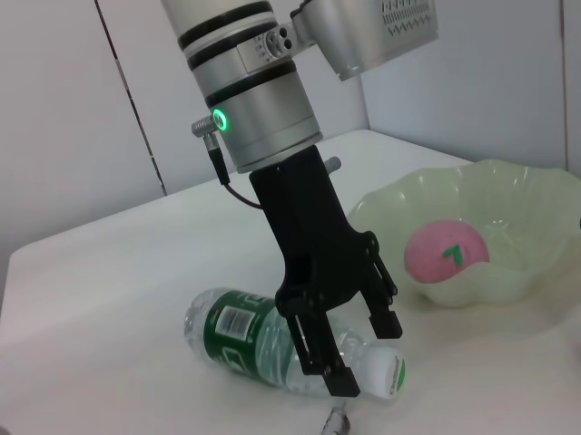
Which has the lower depth value, the peach at (x=446, y=255) or the surface at (x=277, y=164)?
=> the surface at (x=277, y=164)
Q: distance between the pale green plate at (x=494, y=181) and the peach at (x=446, y=255)?
=> 149 mm
Of the surface at (x=519, y=25) and the surface at (x=317, y=342), which lies nearer to the camera?
=> the surface at (x=317, y=342)
So how far away from us is the pale green plate at (x=494, y=181) in this picture?
=> 549 mm
how far away is the surface at (x=92, y=126) from the camera in this shot
=> 821 mm
How far away does the surface at (x=48, y=323) sit from the point where this was shot?
=> 584 mm
Estimate how far from the lens the surface at (x=264, y=19) is.
=> 291 mm
How much distance separates the camera from the surface at (x=103, y=287)?
=> 630 mm
